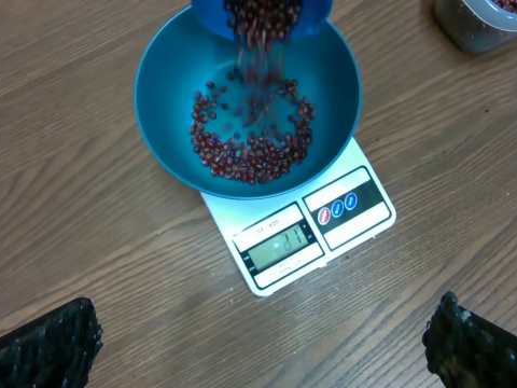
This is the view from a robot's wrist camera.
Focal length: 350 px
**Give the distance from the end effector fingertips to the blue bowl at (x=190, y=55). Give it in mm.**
267 millimetres

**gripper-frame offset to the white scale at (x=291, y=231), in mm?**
20 millimetres to the right; 97 millimetres down; 201 millimetres forward

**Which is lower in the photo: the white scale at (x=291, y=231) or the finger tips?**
the finger tips

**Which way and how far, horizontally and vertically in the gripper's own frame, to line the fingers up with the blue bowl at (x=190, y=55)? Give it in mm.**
69 millimetres to the left; 48 millimetres up

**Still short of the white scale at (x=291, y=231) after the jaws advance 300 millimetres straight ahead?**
no

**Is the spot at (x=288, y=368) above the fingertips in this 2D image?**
no

